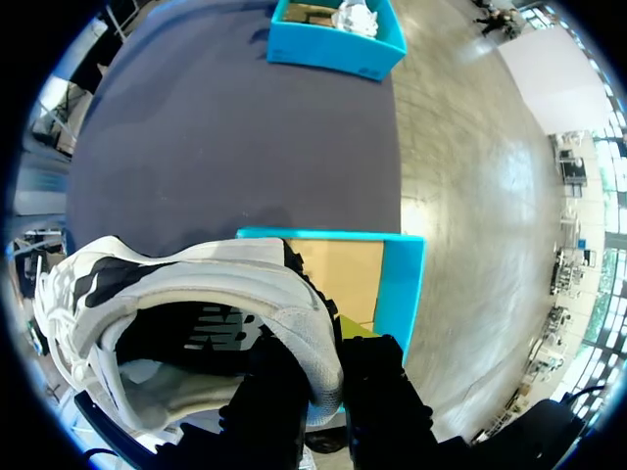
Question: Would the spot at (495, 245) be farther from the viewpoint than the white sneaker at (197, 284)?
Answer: Yes.

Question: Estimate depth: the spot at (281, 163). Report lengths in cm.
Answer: It's 38.3 centimetres away.

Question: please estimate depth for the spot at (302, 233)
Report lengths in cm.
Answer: The camera is 27.3 centimetres from the spot at (302, 233).

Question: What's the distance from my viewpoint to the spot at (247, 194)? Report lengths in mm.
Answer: Estimated at 372 millimetres.

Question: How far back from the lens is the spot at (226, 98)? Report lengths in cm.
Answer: Close to 33.2 centimetres.

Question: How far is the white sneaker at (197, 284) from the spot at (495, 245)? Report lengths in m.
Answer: I get 2.632 metres.

